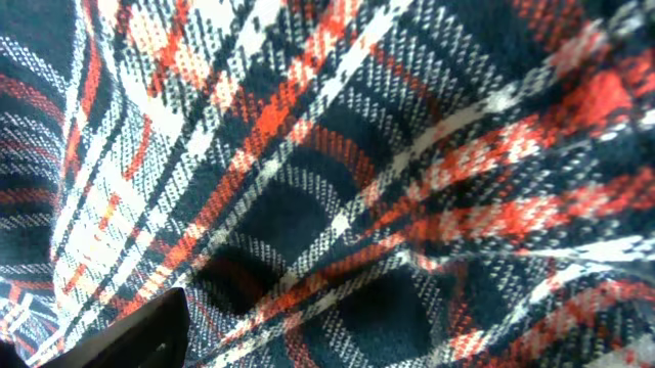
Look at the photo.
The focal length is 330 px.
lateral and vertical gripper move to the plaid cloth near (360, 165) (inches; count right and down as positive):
+0, -2
